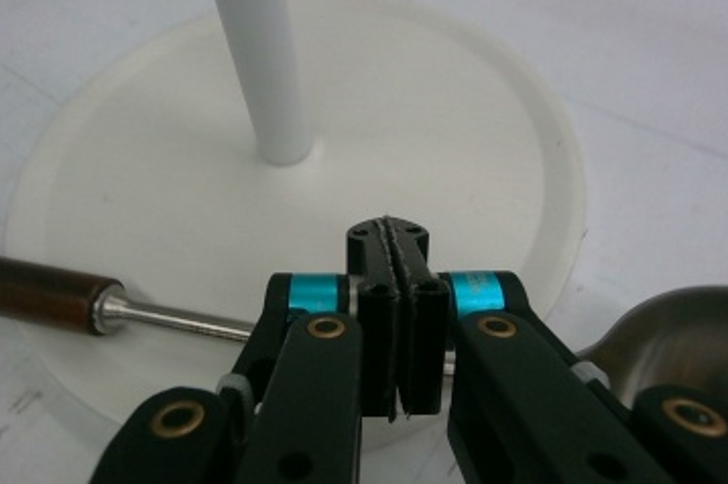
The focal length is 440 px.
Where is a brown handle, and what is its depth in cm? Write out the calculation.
Pixel: (27, 291)
Opposite edges: (2, 313), (13, 261)
Span in pixels = sqrt((13 - 2)^2 + (313 - 261)^2) = 53 px
True span ≈ 1.5 cm
Distance = focal length * true span / span in pixels = 440 * 1.5 / 53 = 12.5 cm
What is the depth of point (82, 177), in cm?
16.4
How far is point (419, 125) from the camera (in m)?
0.162
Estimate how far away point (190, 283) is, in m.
0.136
